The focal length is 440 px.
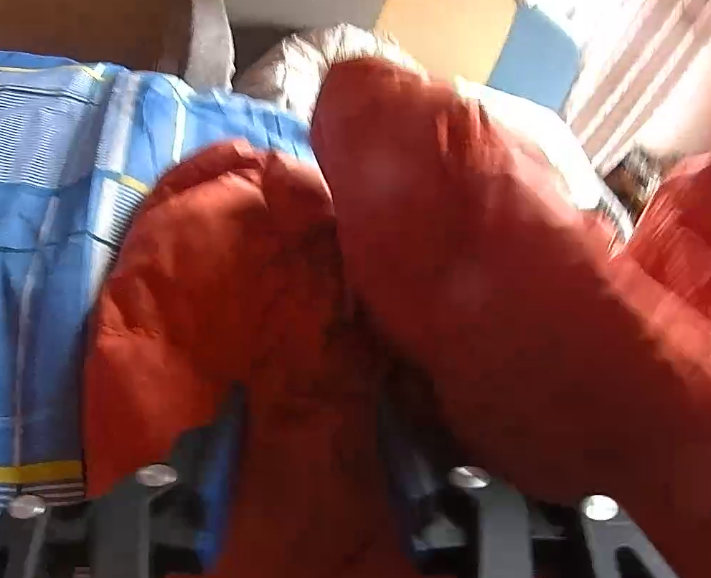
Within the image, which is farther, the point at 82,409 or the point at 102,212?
the point at 102,212

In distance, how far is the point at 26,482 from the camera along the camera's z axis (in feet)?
0.38

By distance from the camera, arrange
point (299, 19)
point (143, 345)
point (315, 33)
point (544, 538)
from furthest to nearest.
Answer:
point (299, 19), point (315, 33), point (143, 345), point (544, 538)

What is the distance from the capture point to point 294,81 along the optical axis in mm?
660

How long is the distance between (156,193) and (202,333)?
0.09 m

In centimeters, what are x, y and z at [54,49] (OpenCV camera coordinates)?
(-85.4, -70.7, 91.9)

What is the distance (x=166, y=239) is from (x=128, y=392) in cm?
6.5

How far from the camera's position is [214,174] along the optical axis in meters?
0.20

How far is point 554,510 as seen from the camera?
0.07 meters

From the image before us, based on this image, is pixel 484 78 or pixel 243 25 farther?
pixel 484 78

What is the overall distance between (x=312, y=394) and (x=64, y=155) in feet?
0.72

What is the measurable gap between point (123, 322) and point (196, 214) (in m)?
0.05

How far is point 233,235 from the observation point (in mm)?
168

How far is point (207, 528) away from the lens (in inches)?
2.62

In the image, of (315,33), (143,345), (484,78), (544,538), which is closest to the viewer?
(544,538)

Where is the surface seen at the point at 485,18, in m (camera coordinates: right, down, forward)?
(0.365, -0.711, 0.980)

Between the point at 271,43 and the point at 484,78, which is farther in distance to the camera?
the point at 484,78

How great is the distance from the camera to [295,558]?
106 mm

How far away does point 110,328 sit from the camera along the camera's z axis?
5.65 inches

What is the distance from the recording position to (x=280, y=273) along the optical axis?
0.522 ft

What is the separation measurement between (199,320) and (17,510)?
100mm

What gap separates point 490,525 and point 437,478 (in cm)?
1.7

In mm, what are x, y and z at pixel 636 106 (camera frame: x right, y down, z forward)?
(1156, -719, 1409)
